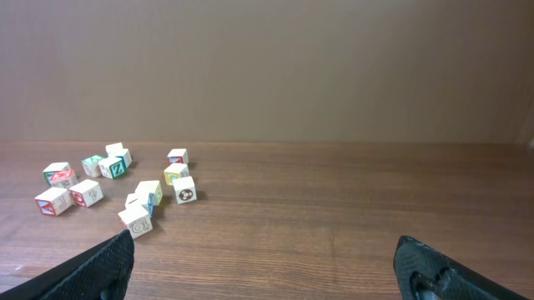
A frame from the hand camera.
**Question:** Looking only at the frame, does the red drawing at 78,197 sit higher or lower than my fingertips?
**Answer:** higher

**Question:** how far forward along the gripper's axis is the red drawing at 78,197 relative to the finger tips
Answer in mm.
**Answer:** about 280 mm

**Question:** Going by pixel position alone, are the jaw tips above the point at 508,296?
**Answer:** yes

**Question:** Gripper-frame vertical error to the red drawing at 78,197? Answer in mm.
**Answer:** down 173 mm

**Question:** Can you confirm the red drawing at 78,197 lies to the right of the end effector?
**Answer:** no

